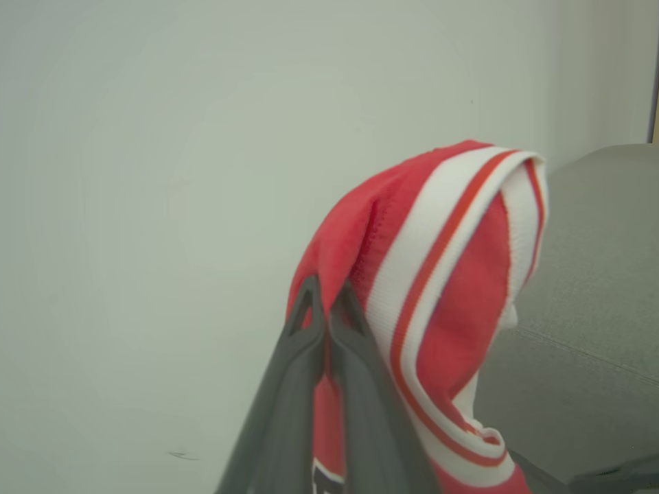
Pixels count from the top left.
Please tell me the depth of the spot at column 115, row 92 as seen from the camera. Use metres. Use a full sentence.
The range from the camera to the spot at column 115, row 92 is 0.406 m.
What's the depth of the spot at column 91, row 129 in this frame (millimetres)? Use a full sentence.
The z-distance from the camera to the spot at column 91, row 129 is 404 mm.
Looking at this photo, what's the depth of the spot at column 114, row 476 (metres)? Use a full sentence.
From where the picture was taken, the spot at column 114, row 476 is about 0.523 m away.
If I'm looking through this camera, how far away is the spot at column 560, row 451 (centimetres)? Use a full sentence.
The z-distance from the camera to the spot at column 560, row 451 is 44.1 cm.
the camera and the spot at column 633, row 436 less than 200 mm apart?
No.
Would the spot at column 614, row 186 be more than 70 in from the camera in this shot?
No.
